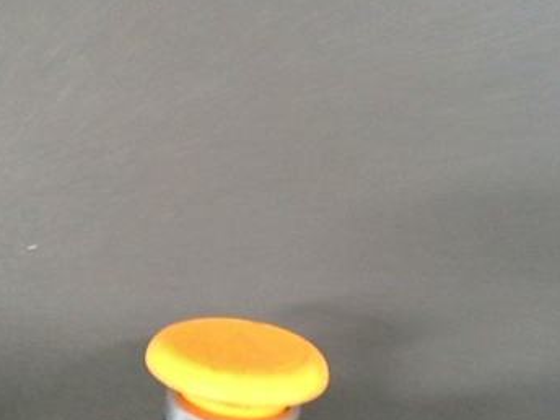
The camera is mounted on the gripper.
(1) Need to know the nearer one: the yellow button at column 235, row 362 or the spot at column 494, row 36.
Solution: the yellow button at column 235, row 362
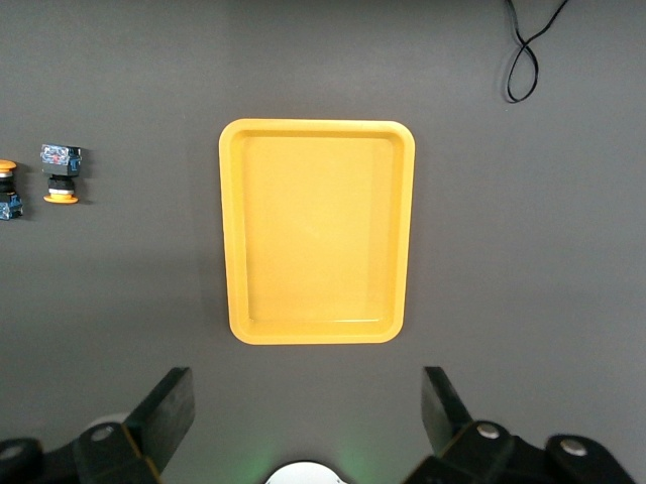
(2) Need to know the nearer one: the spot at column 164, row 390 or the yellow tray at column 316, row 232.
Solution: the spot at column 164, row 390
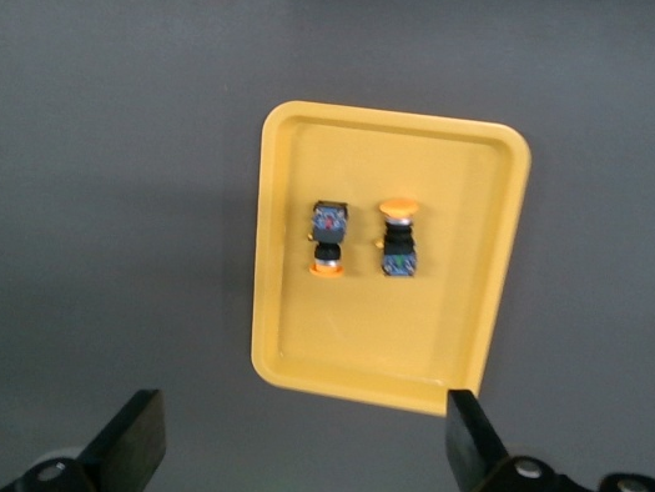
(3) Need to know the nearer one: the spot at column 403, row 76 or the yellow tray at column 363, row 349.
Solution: the spot at column 403, row 76
